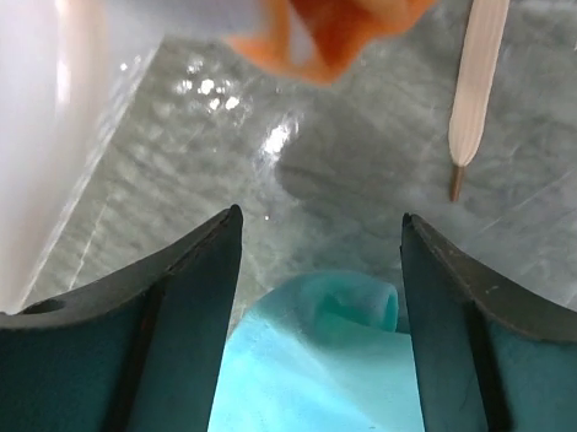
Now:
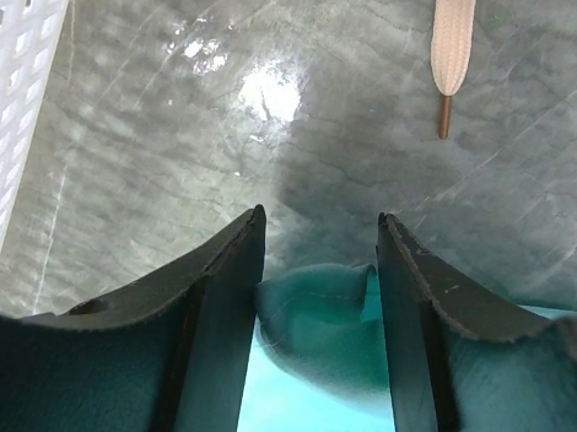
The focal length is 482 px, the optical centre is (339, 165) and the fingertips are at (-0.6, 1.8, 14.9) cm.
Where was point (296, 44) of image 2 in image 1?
[332, 111]
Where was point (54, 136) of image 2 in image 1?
[104, 170]
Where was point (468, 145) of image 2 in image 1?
[474, 210]
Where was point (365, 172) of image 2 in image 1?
[380, 226]
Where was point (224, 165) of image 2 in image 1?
[254, 208]
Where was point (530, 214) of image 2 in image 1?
[525, 275]
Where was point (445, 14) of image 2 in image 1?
[463, 96]
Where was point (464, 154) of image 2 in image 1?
[470, 217]
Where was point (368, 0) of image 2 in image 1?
[399, 80]
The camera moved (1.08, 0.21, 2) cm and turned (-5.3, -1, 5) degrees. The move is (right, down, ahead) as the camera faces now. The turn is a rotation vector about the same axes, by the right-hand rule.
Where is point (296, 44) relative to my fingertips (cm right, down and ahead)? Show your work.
Same point in image 1: (332, 111)
Lens distortion: small
Corrected for the turn = (332, 111) rotated by (5.3, 1, -5) degrees = (334, 66)
Disparity in x = 334 - 296 = 38 px
Pixels from centre = 334 - 339 = -5 px
Depth = (focal length * move right - pixels from centre * move ahead) / disparity = (482 * 1.08 - (-5) * 2) / 38 = (520.56 - (-10)) / 38 = 530.56 / 38 = 14.0 cm
Right of the camera = (x - centre x) * depth / focal length = (296 - 339) * 14.0 / 482 = -1.2 cm
Down from the camera = (y - centre y) * depth / focal length = (44 - 165) * 14.0 / 482 = -3.5 cm
Offset = (right, down, depth) - fingertips = (-1.2, -3.5, 14.0) - (-0.6, 1.8, 14.9) = (-0.6, -5.3, -0.9) cm
Would the fingertips close on that exact spot? no
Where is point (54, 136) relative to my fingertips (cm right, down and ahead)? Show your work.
Same point in image 1: (104, 170)
Lens distortion: small
Corrected for the turn = (104, 170) rotated by (5.3, 1, -5) degrees = (113, 146)
Disparity in x = 113 - 54 = 59 px
Pixels from centre = 113 - 339 = -226 px
Depth = (focal length * move right - pixels from centre * move ahead) / disparity = (482 * 1.08 - (-226) * 2) / 59 = (520.56 - (-452)) / 59 = 972.56 / 59 = 16.5 cm
Right of the camera = (x - centre x) * depth / focal length = (54 - 339) * 16.5 / 482 = -9.8 cm
Down from the camera = (y - centre y) * depth / focal length = (136 - 165) * 16.5 / 482 = -1.0 cm
Offset = (right, down, depth) - fingertips = (-9.8, -1.0, 16.5) - (-0.6, 1.8, 14.9) = (-9.2, -2.8, 1.6) cm
Would the fingertips close on that exact spot? no
